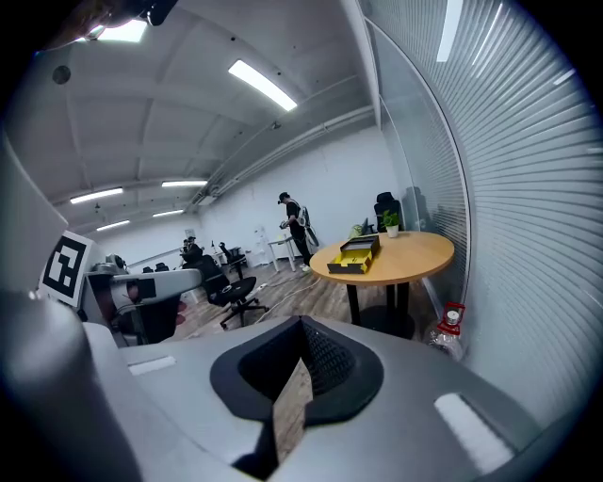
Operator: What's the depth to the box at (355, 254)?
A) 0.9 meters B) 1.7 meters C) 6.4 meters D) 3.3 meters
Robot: A) 0.9 meters
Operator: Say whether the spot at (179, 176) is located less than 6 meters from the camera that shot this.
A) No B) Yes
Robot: B) Yes
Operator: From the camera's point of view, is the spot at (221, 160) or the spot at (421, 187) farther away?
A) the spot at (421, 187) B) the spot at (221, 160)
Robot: B) the spot at (221, 160)
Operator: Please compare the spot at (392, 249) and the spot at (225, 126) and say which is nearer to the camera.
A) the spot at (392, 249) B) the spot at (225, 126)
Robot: A) the spot at (392, 249)
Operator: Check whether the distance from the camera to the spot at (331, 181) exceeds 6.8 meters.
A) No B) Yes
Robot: A) No
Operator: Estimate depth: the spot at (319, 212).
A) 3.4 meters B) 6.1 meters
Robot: A) 3.4 meters
